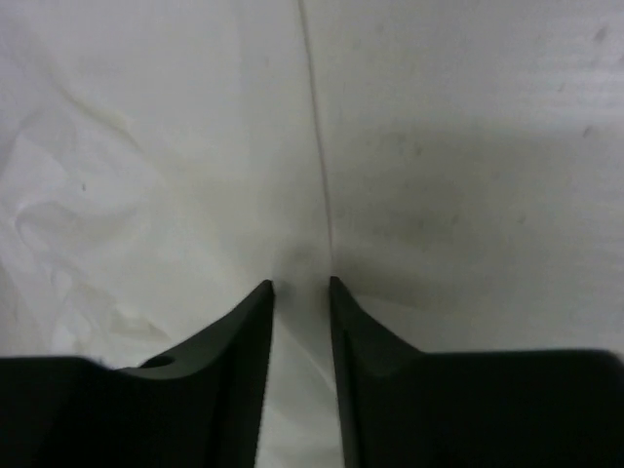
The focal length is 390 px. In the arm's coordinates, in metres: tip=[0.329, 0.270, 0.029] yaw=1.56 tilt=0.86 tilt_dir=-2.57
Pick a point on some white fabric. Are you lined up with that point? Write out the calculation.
White fabric: pixel (163, 160)
Spot straight below the gripper: (312, 281)
Offset right in the image ≈ -0.083 m
Offset up in the image ≈ 0.050 m
Image right, in the arm's axes = (cos(yaw), sin(yaw)) = (cos(1.56), sin(1.56)) = (0.011, 1.000)
Image up, in the arm's axes = (-sin(yaw), cos(yaw)) = (-1.000, 0.011)
Move = offset right × image right + offset up × image up = -0.083 × (0.011, 1.000) + 0.050 × (-1.000, 0.011) = (-0.051, -0.082) m
Goal = tip + move = (0.329, 0.270) + (-0.051, -0.082) = (0.278, 0.188) m
Distance to move = √((-0.051)² + (-0.082)²) = 0.097 m
Lined up (within 0.02 m)? 0.097 ≥ 0.02, so no
